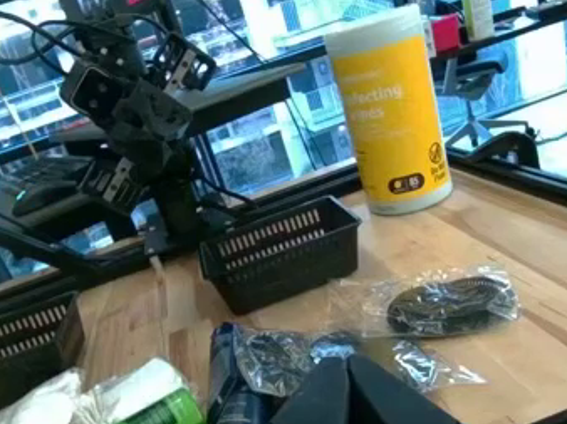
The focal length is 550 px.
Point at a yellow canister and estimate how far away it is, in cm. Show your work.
Location: (378, 49)
Opposite edges: (369, 17), (420, 208)
Apparent size = √((420 − 369)² + (208 − 17)²) = 198 px
Real size ≈ 21.3 cm
Distance from the camera = focal length × real size / apparent size = 550 × 21.3 / 198 = 59.2 cm
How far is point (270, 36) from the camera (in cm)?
385.8
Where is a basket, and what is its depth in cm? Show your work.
Location: (277, 257)
Opposite edges: (211, 281), (356, 228)
Apparent size = √((356 − 211)² + (281 − 228)²) = 154 px
Real size ≈ 14.4 cm
Distance from the camera = focal length × real size / apparent size = 550 × 14.4 / 154 = 51.4 cm
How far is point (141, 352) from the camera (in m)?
0.518
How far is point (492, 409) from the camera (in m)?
0.323
